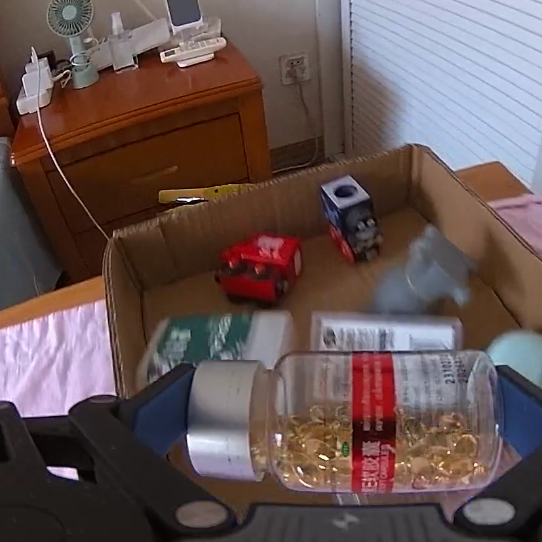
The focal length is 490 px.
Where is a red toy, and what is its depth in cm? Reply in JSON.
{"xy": [261, 268], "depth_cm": 32.4}
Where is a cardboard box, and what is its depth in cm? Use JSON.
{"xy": [159, 265], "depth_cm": 34.2}
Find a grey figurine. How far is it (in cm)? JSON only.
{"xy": [436, 271], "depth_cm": 27.1}
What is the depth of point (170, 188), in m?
0.870
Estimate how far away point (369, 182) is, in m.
0.382
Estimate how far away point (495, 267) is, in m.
0.323
